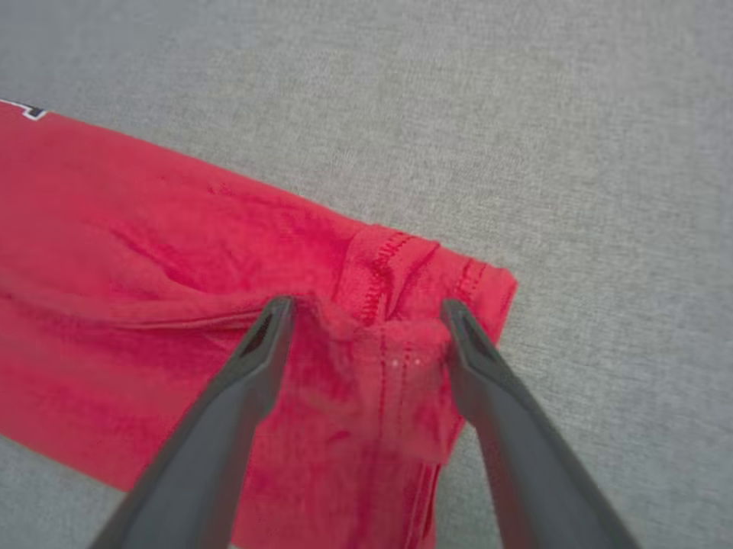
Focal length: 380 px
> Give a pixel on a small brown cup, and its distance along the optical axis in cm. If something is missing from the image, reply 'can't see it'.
can't see it
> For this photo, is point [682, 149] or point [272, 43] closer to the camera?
Point [682, 149]
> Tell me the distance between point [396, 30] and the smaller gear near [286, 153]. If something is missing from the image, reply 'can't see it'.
can't see it
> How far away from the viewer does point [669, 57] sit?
About 17.2 cm
